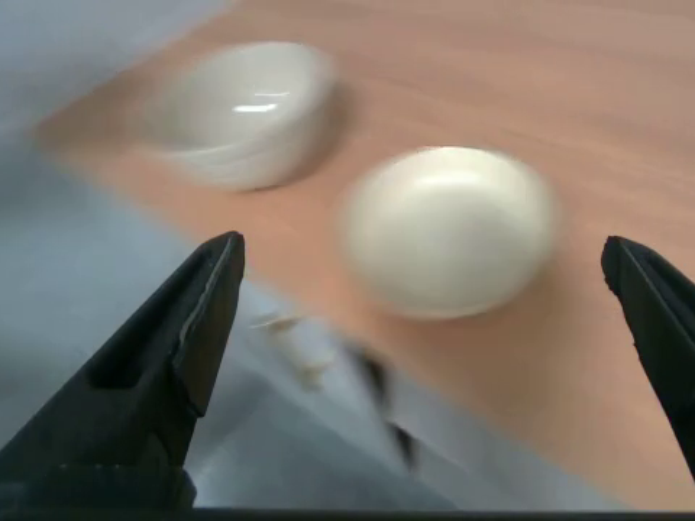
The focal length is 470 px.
> Ignore everything else; how wide is the dish?
a) 4 cm
b) 2 cm
c) 7 cm
d) 14 cm
d
> At what distance from the camera does the bowl appear?
a) 42 cm
b) 62 cm
a
> What's the as-the-crow-flies distance from the bowl to the dish?
a) 13 cm
b) 24 cm
b
> Report the depth value at the dish.
a) 4 cm
b) 15 cm
c) 31 cm
d) 8 cm
c
